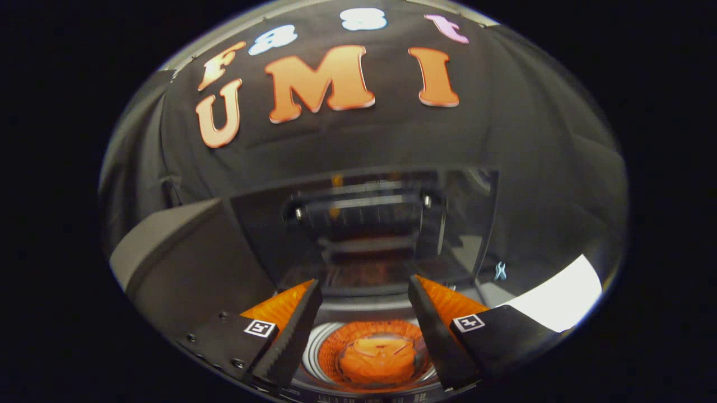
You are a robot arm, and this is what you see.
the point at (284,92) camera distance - 47.9 cm
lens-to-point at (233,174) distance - 62.7 cm
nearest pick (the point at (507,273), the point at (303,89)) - The point at (303,89)
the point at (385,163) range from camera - 61.4 cm
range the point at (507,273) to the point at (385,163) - 123.7 cm
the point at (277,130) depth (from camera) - 55.1 cm
